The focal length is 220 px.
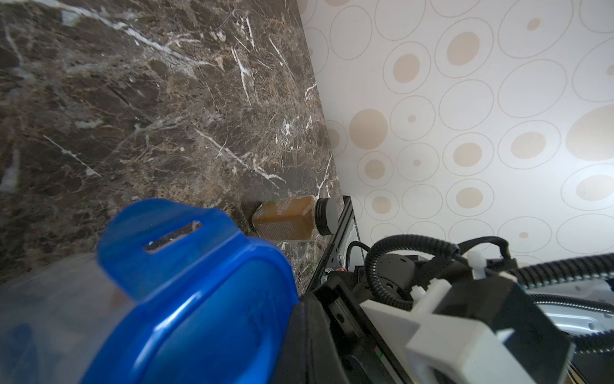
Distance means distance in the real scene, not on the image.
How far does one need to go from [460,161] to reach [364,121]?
26.0cm

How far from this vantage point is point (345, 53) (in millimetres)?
555

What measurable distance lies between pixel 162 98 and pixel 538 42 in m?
0.66

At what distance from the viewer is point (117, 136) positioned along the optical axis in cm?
16.6

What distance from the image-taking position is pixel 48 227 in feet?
0.43

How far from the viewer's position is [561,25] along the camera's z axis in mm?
413

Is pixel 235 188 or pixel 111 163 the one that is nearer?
pixel 111 163

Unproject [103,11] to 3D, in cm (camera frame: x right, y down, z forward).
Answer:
(-15.8, -13.1, 16.5)

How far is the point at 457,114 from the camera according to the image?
0.52 metres

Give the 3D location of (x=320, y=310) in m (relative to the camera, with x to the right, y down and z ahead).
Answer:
(0.005, 0.044, 0.086)

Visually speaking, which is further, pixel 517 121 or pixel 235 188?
pixel 517 121

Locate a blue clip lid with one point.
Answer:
(198, 299)

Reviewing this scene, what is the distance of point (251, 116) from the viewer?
12.20 inches

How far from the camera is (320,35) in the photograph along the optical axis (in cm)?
55.9

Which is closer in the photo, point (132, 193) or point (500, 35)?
point (132, 193)

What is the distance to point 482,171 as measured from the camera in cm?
55.0

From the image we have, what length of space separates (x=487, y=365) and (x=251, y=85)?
346mm

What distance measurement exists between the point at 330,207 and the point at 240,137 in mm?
146

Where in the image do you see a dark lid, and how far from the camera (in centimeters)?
[327,217], 24.7 centimeters
